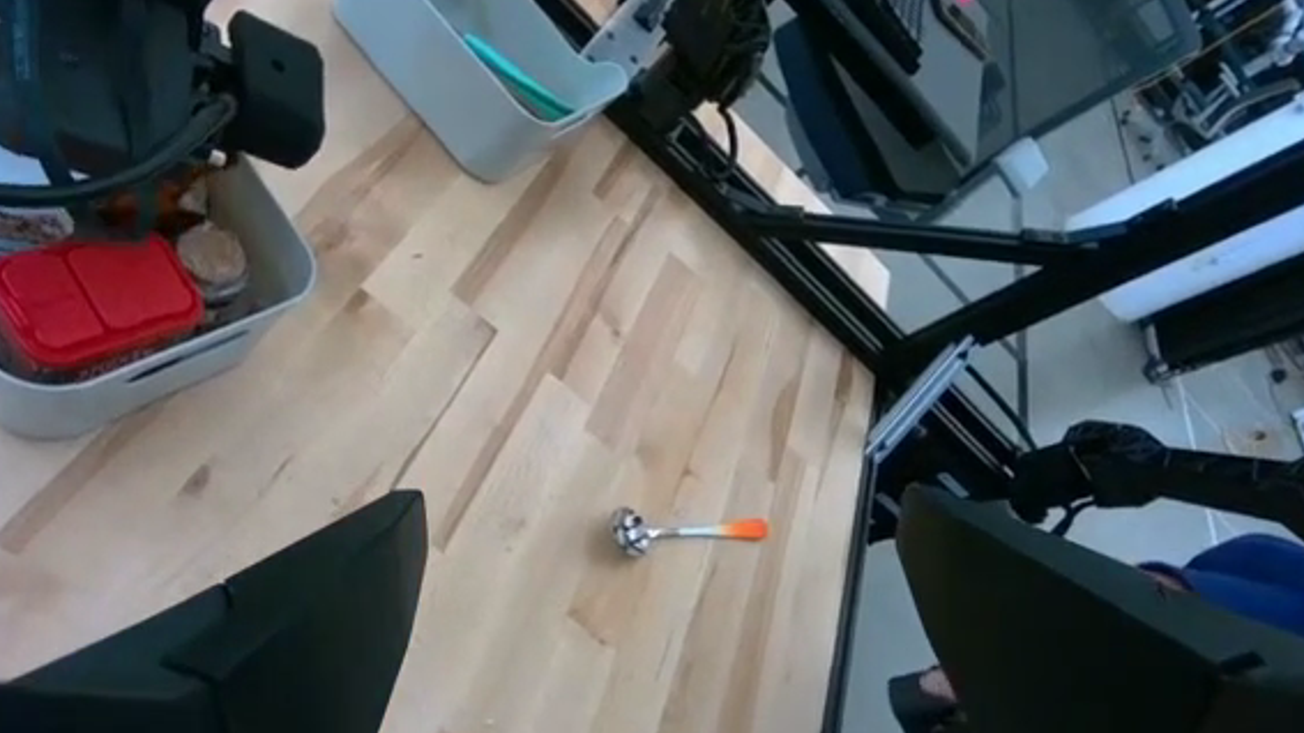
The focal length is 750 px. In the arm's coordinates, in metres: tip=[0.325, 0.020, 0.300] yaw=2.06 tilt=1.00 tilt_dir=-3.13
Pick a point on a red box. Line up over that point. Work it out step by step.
Red box: pixel (74, 307)
Spot straight below the gripper: (221, 698)
Gap right in the picture ≈ -0.099 m
Gap up in the picture ≈ 0.126 m
Picture right, in the arm's axes = (cos(yaw), sin(yaw)) = (cos(2.06), sin(2.06)) = (-0.470, 0.883)
Picture up, in the arm's axes = (-sin(yaw), cos(yaw)) = (-0.883, -0.470)
Move = gap right * picture right + gap up * picture up = -0.099 * (-0.470, 0.883) + 0.126 * (-0.883, -0.470) = (-0.065, -0.147) m
New position = tip + move = (0.325, 0.020) + (-0.065, -0.147) = (0.260, -0.127) m
Distance to move = sqrt((-0.065)^2 + (-0.147)^2) = 0.161 m
Already lined up (within 0.02 m)? 0.161 >= 0.02, so no
